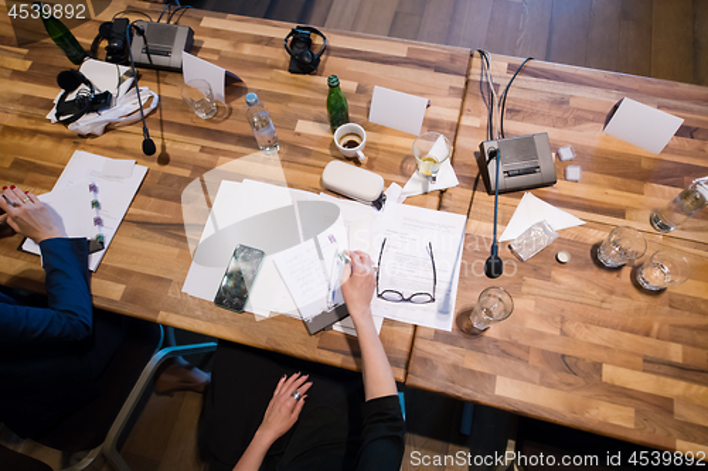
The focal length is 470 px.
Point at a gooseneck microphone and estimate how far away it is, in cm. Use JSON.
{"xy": [146, 135], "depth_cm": 110.0}
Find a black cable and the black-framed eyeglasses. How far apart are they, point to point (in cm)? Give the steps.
Black cable: pixel (489, 94), depth ~ 110.8 cm
Black-framed eyeglasses: pixel (400, 294), depth ~ 95.0 cm
Gap in the image plane ~ 50.8 cm
Depth gap = 110.8 - 95.0 = 15.8 cm
Straight-line distance = sqrt(gap in the image plane**2 + depth gap**2) = sqrt(50.8**2 + 15.8**2) = 53.2 cm
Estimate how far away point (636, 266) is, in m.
0.95
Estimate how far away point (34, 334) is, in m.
0.88
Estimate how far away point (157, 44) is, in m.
1.19
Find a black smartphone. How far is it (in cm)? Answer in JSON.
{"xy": [238, 277], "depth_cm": 97.8}
